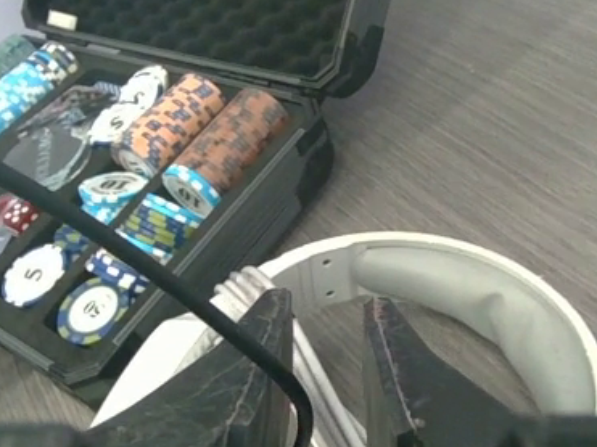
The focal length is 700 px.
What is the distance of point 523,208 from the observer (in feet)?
1.24

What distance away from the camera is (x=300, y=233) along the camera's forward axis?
418mm

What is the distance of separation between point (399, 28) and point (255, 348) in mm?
460

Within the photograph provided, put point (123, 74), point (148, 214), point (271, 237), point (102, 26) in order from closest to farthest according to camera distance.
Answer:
point (148, 214), point (271, 237), point (123, 74), point (102, 26)

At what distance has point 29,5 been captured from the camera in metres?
0.59

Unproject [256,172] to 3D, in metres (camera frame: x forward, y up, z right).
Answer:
(0.387, 0.028, -0.022)

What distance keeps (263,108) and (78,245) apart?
0.13 meters

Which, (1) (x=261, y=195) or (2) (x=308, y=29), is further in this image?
(2) (x=308, y=29)

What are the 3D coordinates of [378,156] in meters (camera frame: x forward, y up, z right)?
(0.443, 0.042, 0.052)

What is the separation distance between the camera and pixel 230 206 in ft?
1.23

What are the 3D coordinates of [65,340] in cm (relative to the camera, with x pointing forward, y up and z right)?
(35.1, -5.8, -11.5)

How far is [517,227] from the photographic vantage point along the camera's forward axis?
1.219ft

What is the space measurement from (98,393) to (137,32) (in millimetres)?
301

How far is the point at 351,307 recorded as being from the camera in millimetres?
371

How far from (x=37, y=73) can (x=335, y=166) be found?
9.24 inches

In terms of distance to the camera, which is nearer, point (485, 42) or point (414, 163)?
point (414, 163)

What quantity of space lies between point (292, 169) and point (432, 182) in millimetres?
85

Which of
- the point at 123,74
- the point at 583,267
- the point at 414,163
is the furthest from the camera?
the point at 123,74

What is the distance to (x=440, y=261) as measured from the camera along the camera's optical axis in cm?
32.1

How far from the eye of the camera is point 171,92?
1.421 ft

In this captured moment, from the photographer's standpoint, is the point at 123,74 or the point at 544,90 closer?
the point at 544,90

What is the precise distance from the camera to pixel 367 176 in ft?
1.42

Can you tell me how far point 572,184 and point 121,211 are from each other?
25.2 centimetres
